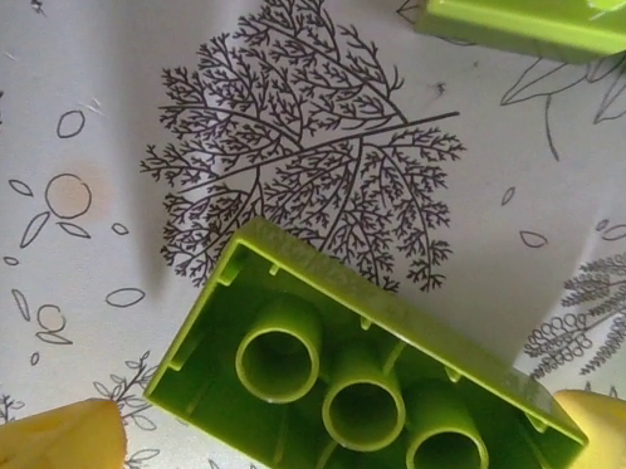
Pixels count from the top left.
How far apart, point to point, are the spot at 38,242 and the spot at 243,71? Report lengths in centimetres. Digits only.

5.3

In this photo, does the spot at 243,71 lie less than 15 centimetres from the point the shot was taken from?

yes

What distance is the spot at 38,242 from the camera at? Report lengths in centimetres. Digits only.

9.8

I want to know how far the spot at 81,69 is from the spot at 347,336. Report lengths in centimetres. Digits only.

7.1

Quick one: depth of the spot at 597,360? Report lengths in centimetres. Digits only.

9.4

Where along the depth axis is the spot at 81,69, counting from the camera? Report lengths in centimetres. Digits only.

9.2

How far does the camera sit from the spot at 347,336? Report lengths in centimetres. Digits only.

9.4

